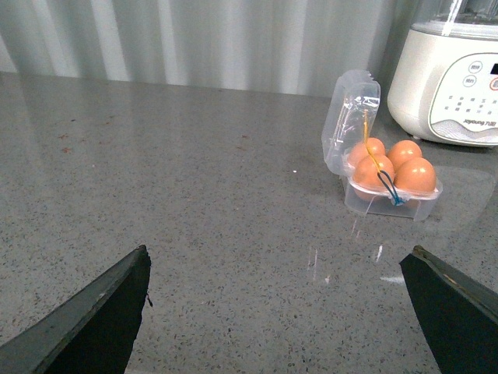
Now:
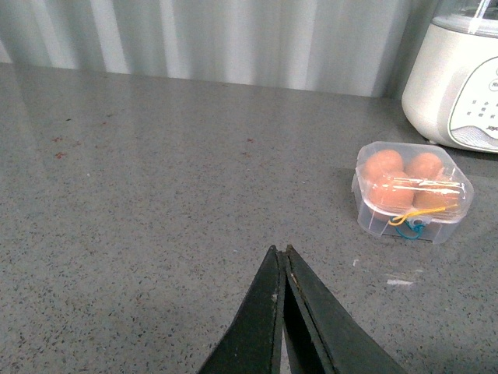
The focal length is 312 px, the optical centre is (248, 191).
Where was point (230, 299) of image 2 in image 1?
[227, 266]
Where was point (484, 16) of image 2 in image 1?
[455, 21]
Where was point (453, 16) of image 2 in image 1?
[429, 22]
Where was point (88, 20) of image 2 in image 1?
[91, 31]
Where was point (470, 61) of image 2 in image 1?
[445, 60]
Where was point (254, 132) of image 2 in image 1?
[249, 129]
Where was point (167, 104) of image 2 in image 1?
[166, 106]
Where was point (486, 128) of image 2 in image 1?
[463, 122]
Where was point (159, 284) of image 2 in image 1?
[162, 254]
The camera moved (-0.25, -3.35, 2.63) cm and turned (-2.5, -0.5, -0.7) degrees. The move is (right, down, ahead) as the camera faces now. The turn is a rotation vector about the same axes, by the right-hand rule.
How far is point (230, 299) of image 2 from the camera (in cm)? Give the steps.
In image 1: (227, 266)
Lens distortion: small
Without the rotation = (227, 266) rotated by (2.5, 0.5, 0.7) degrees = (229, 251)
Shift in y = 251 - 299 = -48 px
Pixels from centre = 251 - 191 = 60 px
Depth = (focal length × move down - pixels from centre × move ahead) / shift = (312 × (-3.35) - 60 × 2.63) / (-48) = (-1045.2 - 157.8) / (-48) = -1203 / (-48) = 25.1 cm
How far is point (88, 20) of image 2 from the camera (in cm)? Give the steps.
In image 1: (91, 31)
Lens distortion: small
Without the rotation = (91, 31) rotated by (2.5, 0.5, 0.7) degrees = (93, 12)
Shift in y = 12 - 20 = -8 px, too small to triangulate
Estimated depth ≈ 69.1 cm
